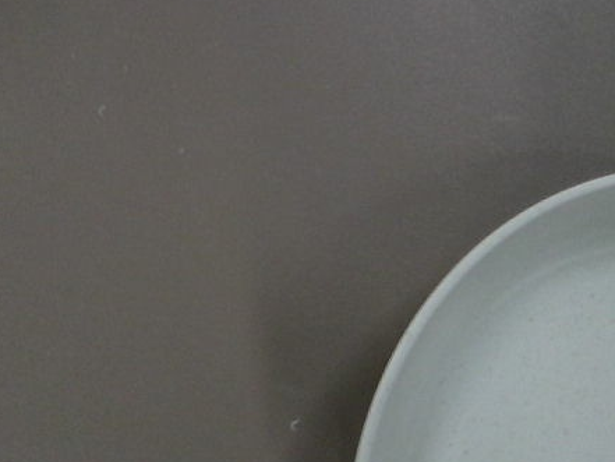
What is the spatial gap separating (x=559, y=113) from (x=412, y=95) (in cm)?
4.7

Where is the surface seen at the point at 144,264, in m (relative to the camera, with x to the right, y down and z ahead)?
(-0.043, 0.009, 0.172)

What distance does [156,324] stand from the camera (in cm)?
17.0

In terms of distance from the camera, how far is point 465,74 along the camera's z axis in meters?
0.194

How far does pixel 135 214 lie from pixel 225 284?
30 mm

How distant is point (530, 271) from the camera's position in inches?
6.94

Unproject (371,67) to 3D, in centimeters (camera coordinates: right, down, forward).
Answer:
(1.9, -4.8, 19.0)

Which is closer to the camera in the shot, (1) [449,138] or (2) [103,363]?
(2) [103,363]

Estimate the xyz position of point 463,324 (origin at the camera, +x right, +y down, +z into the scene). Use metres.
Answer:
(0.042, 0.025, 0.173)

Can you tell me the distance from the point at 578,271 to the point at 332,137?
77 mm

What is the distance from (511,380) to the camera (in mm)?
177

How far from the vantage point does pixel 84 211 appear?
0.562 feet

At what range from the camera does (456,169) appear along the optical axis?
190 millimetres

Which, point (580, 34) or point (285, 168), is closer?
point (285, 168)

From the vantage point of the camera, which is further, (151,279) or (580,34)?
(580,34)

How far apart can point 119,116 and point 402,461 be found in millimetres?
118

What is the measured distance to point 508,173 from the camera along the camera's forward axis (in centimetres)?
19.2

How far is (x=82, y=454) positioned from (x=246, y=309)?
54 mm

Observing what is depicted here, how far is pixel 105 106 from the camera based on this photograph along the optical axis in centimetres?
17.6

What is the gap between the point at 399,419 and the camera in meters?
0.169

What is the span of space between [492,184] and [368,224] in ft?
0.131
